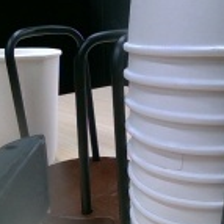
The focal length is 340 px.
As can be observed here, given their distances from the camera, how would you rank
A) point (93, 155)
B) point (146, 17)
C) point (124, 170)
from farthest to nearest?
point (93, 155), point (124, 170), point (146, 17)

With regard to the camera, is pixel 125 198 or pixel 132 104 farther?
pixel 125 198

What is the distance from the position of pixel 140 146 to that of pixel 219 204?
4.7 cm

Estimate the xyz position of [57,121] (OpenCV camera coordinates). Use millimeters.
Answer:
(-51, 9, 329)

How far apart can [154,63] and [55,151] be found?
0.214 metres

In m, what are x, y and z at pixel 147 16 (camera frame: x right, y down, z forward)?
(0.016, -0.041, 0.147)

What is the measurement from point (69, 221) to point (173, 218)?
0.090m

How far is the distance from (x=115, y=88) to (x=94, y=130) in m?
0.126

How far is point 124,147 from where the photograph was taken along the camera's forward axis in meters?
0.190

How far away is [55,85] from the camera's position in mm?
319

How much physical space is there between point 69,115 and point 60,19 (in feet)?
3.451

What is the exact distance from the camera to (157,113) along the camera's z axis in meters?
0.150

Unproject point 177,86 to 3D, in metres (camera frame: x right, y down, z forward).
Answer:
(0.028, -0.010, 0.140)

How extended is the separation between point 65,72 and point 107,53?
0.673 feet

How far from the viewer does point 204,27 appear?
132 millimetres

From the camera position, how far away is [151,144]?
0.157m

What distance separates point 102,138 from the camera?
1.350 ft

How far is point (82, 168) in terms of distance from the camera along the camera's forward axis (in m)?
0.221

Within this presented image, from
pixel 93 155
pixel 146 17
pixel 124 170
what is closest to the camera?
pixel 146 17

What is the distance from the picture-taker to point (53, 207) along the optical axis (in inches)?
9.37

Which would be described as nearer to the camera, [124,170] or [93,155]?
[124,170]

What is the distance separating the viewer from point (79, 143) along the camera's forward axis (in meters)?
0.217
